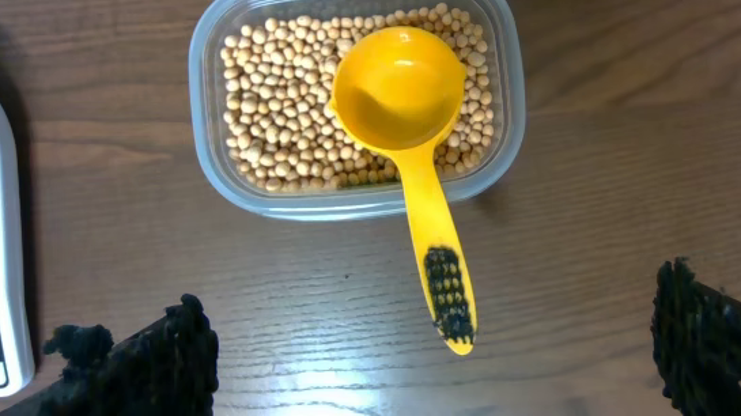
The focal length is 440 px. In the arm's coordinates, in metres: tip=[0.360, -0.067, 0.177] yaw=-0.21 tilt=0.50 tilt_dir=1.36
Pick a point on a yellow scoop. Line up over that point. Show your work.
Yellow scoop: pixel (400, 98)
Where the gripper would land: (417, 261)
Offset right in the picture ≈ -0.010 m
Offset up in the picture ≈ 0.080 m
Picture right, in the arm's axes = (cos(yaw), sin(yaw)) = (cos(-0.21), sin(-0.21)) = (0.978, -0.208)
Picture up, in the arm's axes = (-sin(yaw), cos(yaw)) = (0.208, 0.978)
Move = offset right × picture right + offset up × picture up = -0.010 × (0.978, -0.208) + 0.080 × (0.208, 0.978) = (0.007, 0.080) m
Goal = tip + move = (0.360, -0.067) + (0.007, 0.080) = (0.367, 0.013) m
Length of the move = √(0.007² + 0.080²) = 0.080 m
Lined up before the move (within 0.02 m)? 0.080 ≥ 0.02, so no
